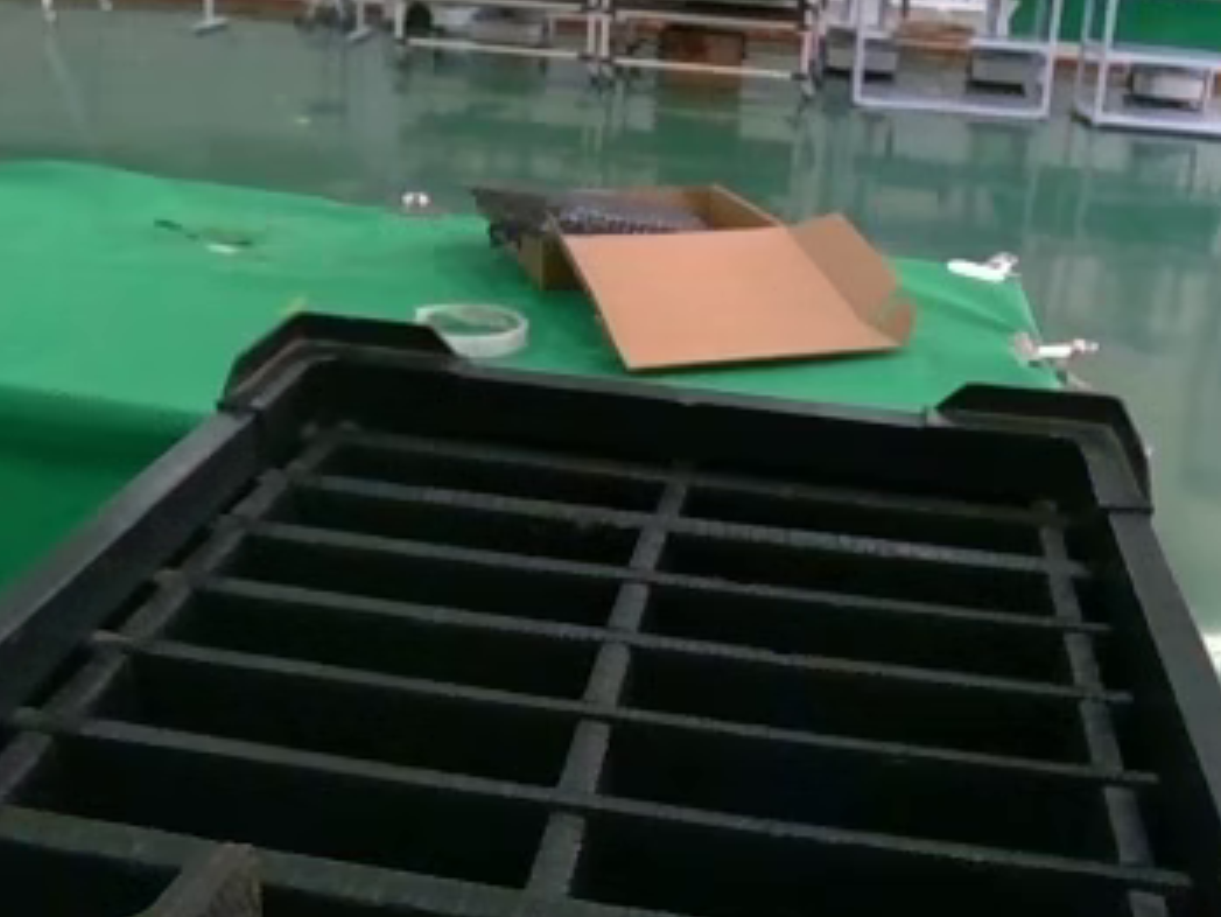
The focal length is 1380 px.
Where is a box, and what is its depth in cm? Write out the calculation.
Pixel: (746, 292)
Endpoints: (597, 305), (897, 280)
Span in the image = sqrt((897 - 597)**2 + (305 - 280)**2) = 301 px
Actual span ~ 25.4 cm
Depth = focal length * actual span / span in the image = 1380 * 25.4 / 301 = 116.5 cm
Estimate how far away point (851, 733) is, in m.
0.401
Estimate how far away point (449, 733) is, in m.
0.380
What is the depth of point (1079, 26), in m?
6.201
